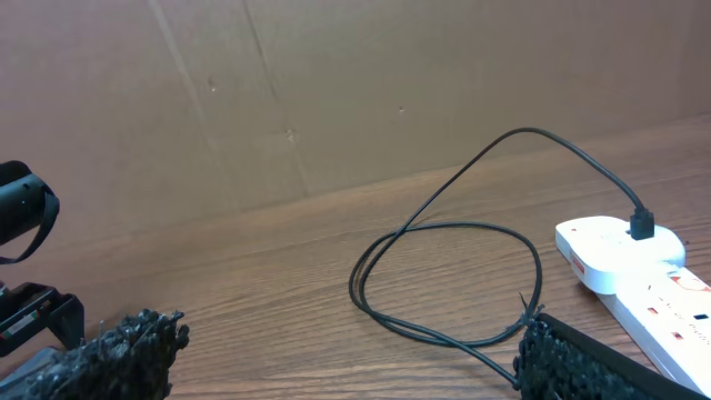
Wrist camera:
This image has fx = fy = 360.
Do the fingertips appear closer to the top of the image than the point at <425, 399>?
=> yes
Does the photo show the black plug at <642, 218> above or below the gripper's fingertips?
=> above
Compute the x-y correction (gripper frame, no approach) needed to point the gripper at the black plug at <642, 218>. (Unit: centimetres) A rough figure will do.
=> right by 21 centimetres / down by 5 centimetres
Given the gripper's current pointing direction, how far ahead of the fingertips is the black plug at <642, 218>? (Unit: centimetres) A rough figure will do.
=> ~16 centimetres
